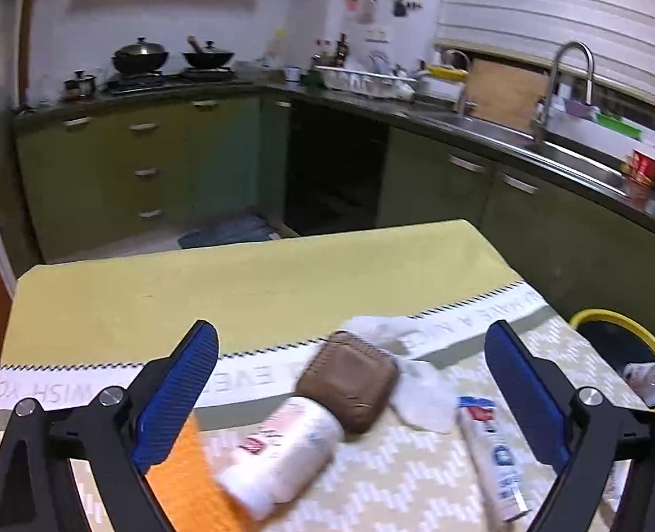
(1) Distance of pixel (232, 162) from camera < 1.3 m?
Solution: no
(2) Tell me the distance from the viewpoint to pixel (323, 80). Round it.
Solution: It's about 1.6 m away.
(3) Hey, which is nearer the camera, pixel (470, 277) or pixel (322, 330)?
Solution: It's pixel (322, 330).
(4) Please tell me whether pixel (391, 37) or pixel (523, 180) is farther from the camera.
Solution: Pixel (391, 37) is further.
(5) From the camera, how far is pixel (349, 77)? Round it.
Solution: It's 1.4 m away.
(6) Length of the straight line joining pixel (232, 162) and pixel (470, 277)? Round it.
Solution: approx 1.6 m
